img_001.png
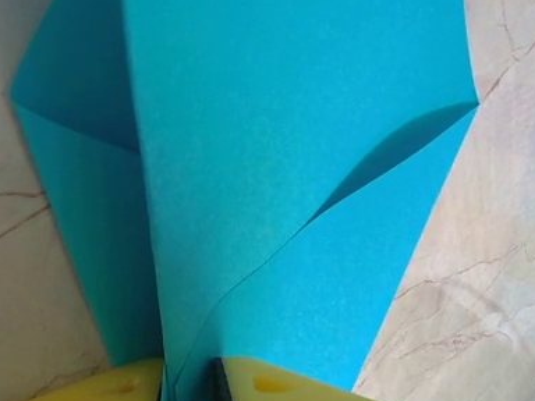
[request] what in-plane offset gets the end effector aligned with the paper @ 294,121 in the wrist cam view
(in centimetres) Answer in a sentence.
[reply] It needs 2 cm to the right and 4 cm up.
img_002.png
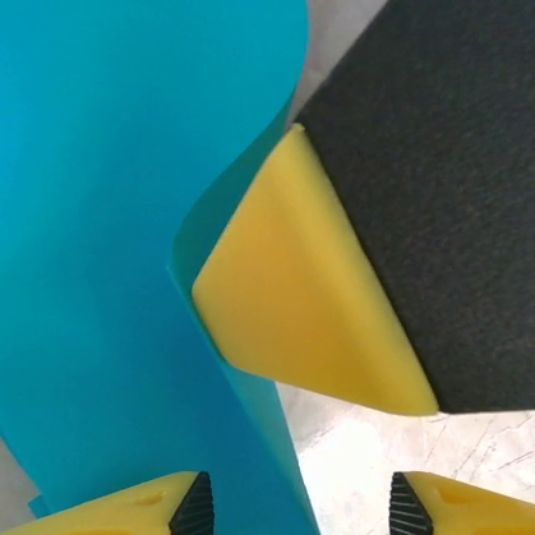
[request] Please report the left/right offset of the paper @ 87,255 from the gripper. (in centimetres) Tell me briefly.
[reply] From here, 4 cm to the left.
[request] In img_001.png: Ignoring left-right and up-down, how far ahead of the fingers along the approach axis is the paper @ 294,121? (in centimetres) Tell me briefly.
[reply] 2 cm.
